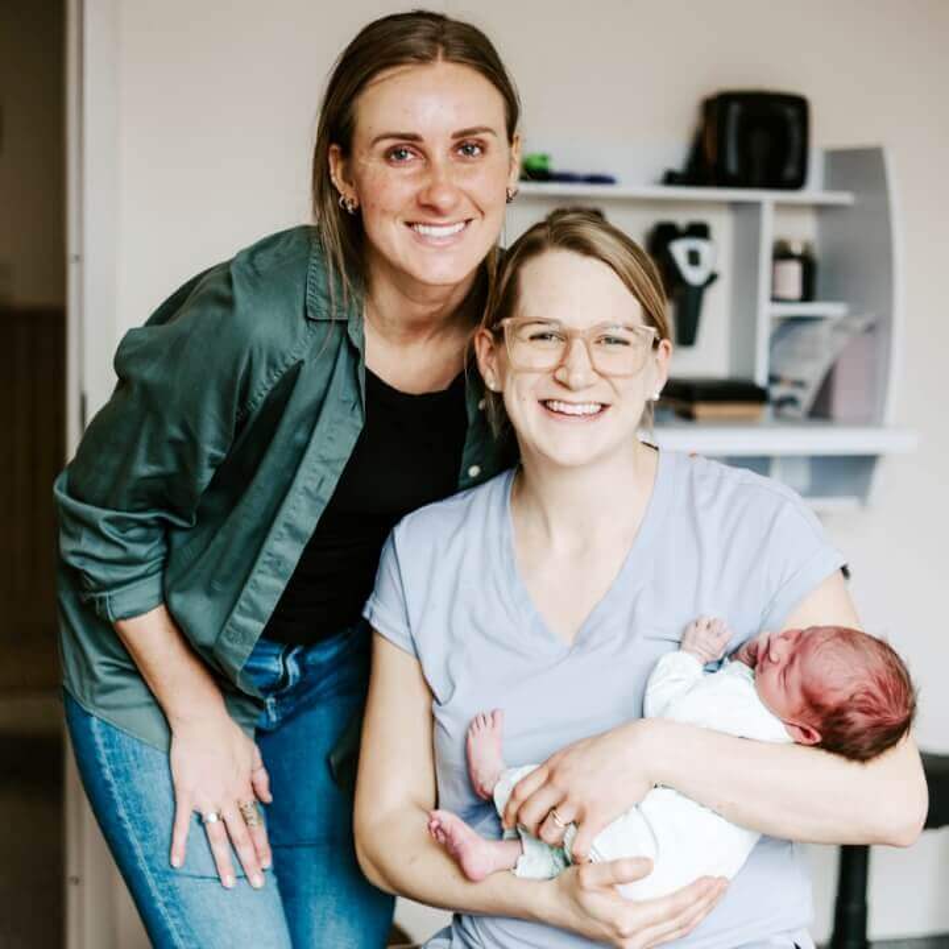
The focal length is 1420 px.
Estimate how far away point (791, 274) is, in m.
3.15
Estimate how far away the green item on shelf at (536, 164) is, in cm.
292.6
